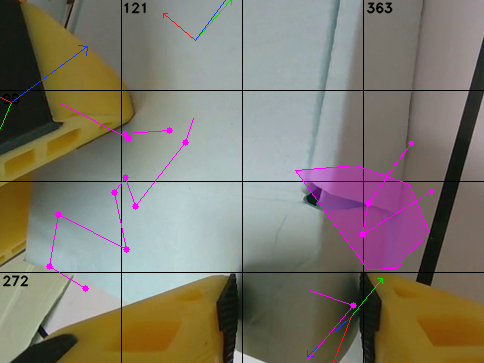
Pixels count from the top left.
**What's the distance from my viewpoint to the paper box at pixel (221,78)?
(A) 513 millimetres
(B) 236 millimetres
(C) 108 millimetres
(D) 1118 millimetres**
C

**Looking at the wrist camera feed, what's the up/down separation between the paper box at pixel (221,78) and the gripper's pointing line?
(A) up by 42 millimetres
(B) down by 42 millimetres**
A

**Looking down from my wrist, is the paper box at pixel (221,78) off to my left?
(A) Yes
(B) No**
A

